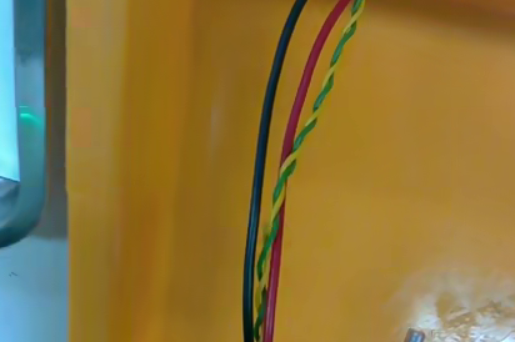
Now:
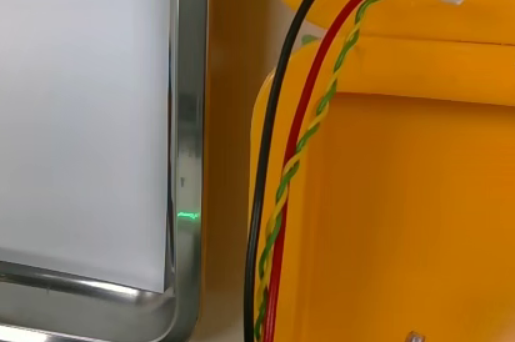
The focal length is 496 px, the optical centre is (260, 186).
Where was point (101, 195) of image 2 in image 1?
out of view
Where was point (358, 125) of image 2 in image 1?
[228, 8]
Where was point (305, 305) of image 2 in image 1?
[168, 205]
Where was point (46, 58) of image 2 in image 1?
out of view
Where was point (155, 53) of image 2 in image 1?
out of view
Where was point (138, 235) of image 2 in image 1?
out of view
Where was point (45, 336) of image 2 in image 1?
out of view
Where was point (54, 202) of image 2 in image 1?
out of view
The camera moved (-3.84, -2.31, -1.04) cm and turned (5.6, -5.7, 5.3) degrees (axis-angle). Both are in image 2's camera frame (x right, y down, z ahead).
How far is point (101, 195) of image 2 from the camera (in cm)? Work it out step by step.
Same point in image 1: out of view, so can't triangulate
Depth by eye ≈ 23.0 cm
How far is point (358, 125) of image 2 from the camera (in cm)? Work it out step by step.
Same point in image 1: (228, 8)
Lens distortion: small
Without the rotation = (228, 8) rotated by (-5.6, 5.7, -5.3) degrees = (264, 63)
Shift in x = 264 - 358 = -94 px
Pixels from centre = 264 - 260 = 4 px
Depth = (focal length * move right - pixels from centre * move ahead) / shift = (496 * (-3.84) - 4 * (-1.04)) / (-94) = (-1904.64 - (-4.16)) / (-94) = -1900.48 / (-94) = 20.2 cm
